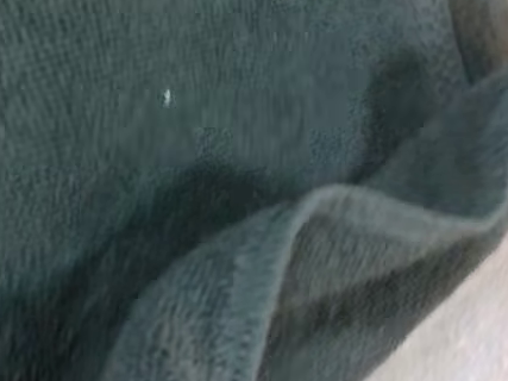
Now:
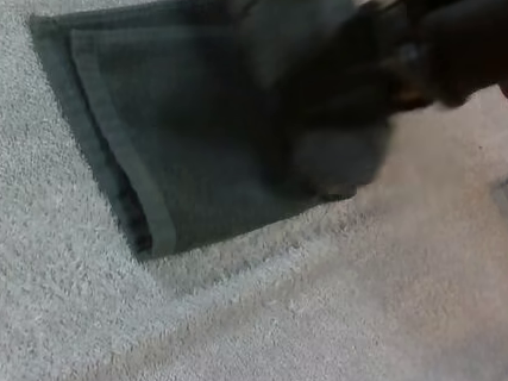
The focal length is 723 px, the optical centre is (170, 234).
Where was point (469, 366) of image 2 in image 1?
out of view
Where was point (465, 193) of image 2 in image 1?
out of view
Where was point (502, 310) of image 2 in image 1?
out of view
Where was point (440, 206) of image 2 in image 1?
out of view
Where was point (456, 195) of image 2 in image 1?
out of view
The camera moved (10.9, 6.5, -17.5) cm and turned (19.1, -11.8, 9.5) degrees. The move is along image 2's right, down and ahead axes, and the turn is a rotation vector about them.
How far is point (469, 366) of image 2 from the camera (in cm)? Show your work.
In image 1: out of view, so can't triangulate
Estimated depth ~ 47.5 cm
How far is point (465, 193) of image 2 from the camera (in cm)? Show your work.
In image 1: out of view, so can't triangulate
Estimated depth ~ 52.5 cm
